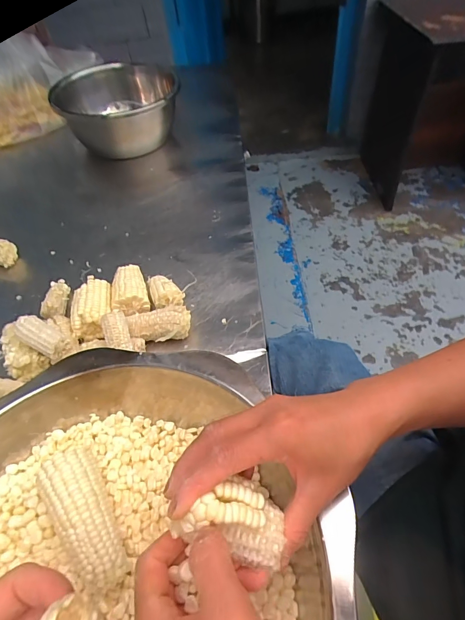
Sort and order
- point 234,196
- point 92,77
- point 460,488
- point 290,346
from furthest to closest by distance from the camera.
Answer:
point 92,77 → point 234,196 → point 290,346 → point 460,488

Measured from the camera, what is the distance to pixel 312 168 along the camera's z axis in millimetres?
1950

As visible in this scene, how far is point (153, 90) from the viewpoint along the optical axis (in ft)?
3.045

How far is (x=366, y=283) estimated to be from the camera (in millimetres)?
1421

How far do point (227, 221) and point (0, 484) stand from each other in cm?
52.3

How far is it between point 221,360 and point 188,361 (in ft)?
0.114

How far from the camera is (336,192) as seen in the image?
1.812 metres

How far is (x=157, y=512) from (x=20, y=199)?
2.432 ft

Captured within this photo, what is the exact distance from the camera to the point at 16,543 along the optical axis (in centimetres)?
32.9

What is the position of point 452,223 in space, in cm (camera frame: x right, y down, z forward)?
(99.5, -39.0, 162.1)

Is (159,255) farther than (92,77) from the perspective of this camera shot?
No

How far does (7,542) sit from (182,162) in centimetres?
79.2

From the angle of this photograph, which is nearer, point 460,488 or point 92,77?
point 460,488

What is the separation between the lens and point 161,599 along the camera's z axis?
20.2 cm

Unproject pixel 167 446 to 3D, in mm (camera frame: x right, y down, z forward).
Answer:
(-70, 145, 381)

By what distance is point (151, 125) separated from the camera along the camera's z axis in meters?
0.810

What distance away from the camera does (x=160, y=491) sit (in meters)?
0.351

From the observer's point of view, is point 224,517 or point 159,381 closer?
point 224,517

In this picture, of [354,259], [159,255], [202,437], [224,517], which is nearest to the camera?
[224,517]

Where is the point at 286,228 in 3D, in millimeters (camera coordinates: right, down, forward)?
(252, -376, 1654)

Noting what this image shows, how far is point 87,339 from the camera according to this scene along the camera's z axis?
517 mm

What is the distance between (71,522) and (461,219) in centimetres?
188.7

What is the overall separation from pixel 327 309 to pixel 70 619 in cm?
127.1
